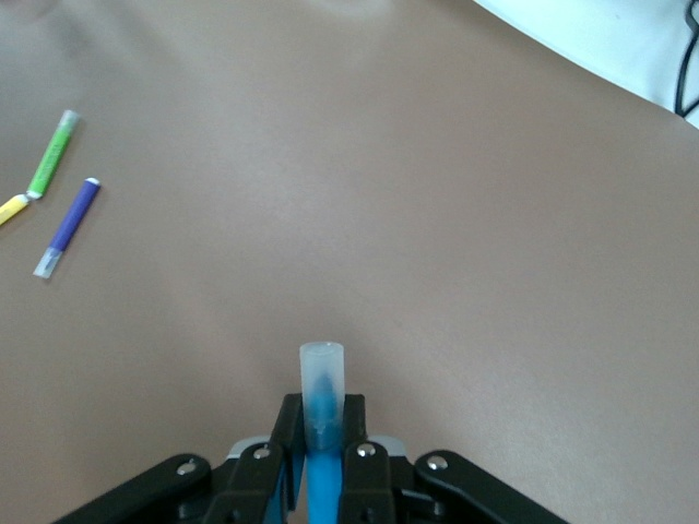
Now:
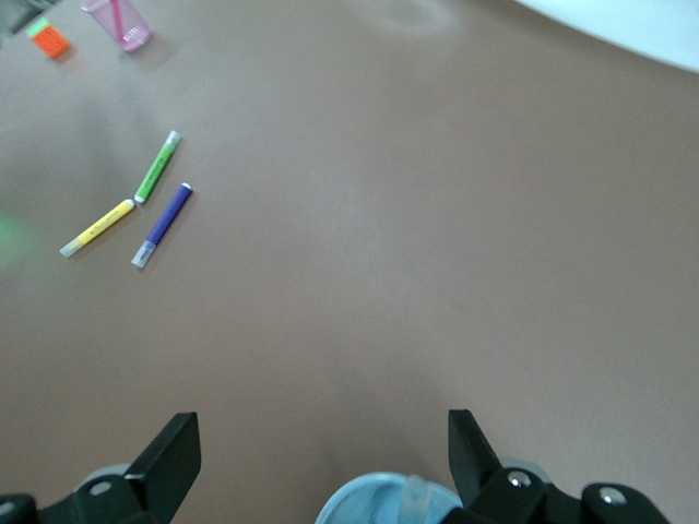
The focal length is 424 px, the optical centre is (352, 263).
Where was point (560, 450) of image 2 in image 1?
[497, 461]
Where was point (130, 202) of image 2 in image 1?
[22, 198]
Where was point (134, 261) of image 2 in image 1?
[38, 272]
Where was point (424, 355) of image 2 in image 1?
[368, 373]
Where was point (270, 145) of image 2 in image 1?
[188, 135]
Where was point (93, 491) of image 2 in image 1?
on the gripper
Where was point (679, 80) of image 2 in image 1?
[601, 89]
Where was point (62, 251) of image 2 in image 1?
out of view
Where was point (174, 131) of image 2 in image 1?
[69, 110]
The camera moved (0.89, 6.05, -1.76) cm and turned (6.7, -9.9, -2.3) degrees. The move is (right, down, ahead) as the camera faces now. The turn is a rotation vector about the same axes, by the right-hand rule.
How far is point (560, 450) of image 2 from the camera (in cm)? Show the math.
Same point in image 1: (497, 461)
Lens distortion: small
Without the rotation = (497, 461) rotated by (-6.7, 9.9, 2.3) degrees = (588, 553)
Shift in y = 553 - 450 = 103 px
Pixels from centre = 553 - 263 = 290 px
Depth = (focal length * move down - pixels from centre * move ahead) / shift = (424 * 6.05 - 290 * (-1.76)) / 103 = (2565.2 - (-510.4)) / 103 = 3075.6 / 103 = 29.9 cm
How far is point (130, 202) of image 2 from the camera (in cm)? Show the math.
Same point in image 1: (22, 198)
Lens distortion: small
Without the rotation = (22, 198) rotated by (-6.7, 9.9, 2.3) degrees = (131, 242)
Shift in y = 242 - 202 = 40 px
Pixels from centre = 242 - 263 = -21 px
Depth = (focal length * move down - pixels from centre * move ahead) / shift = (424 * 6.05 - (-21) * (-1.76)) / 40 = (2565.2 - 36.96) / 40 = 2528.24 / 40 = 63.2 cm
